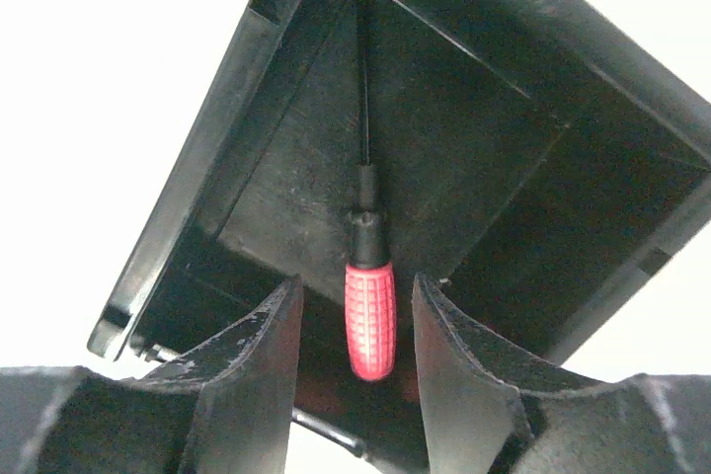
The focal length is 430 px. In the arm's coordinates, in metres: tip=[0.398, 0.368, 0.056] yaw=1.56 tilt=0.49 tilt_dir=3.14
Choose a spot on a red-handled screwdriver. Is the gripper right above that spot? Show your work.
Red-handled screwdriver: at (370, 320)
Going straight down, the gripper lands at: (358, 249)
Gap right in the picture ~ 0.005 m
Gap up in the picture ~ -0.031 m
Picture right, in the arm's axes = (cos(yaw), sin(yaw)) = (cos(1.56), sin(1.56)) = (0.011, 1.000)
Picture up, in the arm's axes = (-sin(yaw), cos(yaw)) = (-1.000, 0.011)
Move = gap right * picture right + gap up * picture up = 0.005 * (0.011, 1.000) + (-0.031) * (-1.000, 0.011) = (0.031, 0.005) m
Target = tip + move = (0.398, 0.368) + (0.031, 0.005) = (0.429, 0.373) m
Distance to move = sqrt(0.031**2 + 0.005**2) = 0.031 m
Lined up (within 0.02 m)? 0.031 >= 0.02, so no
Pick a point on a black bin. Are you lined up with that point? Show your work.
Black bin: at (199, 163)
Going straight down, the gripper lands at: (358, 249)
Gap right in the picture ~ -0.044 m
Gap up in the picture ~ 0.047 m
Picture right, in the arm's axes = (cos(yaw), sin(yaw)) = (cos(1.56), sin(1.56)) = (0.011, 1.000)
Picture up, in the arm's axes = (-sin(yaw), cos(yaw)) = (-1.000, 0.011)
Move = gap right * picture right + gap up * picture up = -0.044 * (0.011, 1.000) + 0.047 * (-1.000, 0.011) = (-0.047, -0.043) m
Target = tip + move = (0.398, 0.368) + (-0.047, -0.043) = (0.351, 0.325) m
Distance to move = sqrt((-0.047)**2 + (-0.043)**2) = 0.064 m
Lined up (within 0.02 m)? 0.064 >= 0.02, so no
